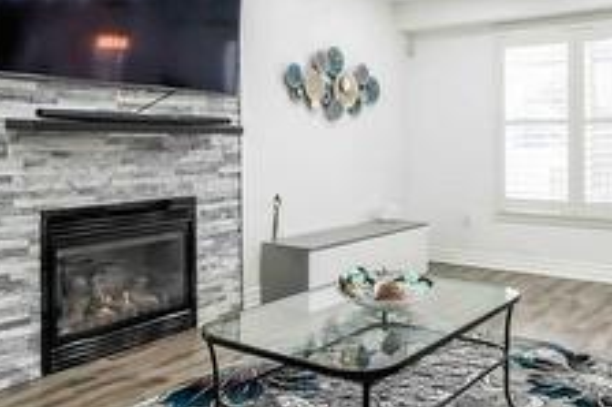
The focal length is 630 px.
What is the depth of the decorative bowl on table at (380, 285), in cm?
259.0
